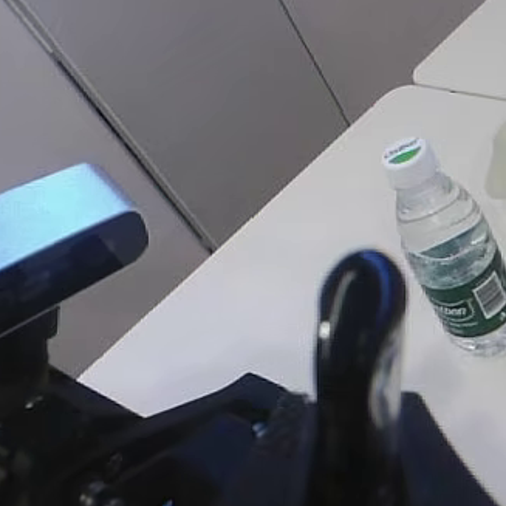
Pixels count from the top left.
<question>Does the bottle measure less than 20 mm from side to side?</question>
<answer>no</answer>
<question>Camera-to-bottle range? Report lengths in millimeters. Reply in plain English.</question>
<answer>From the lens, the bottle is about 496 mm away.</answer>
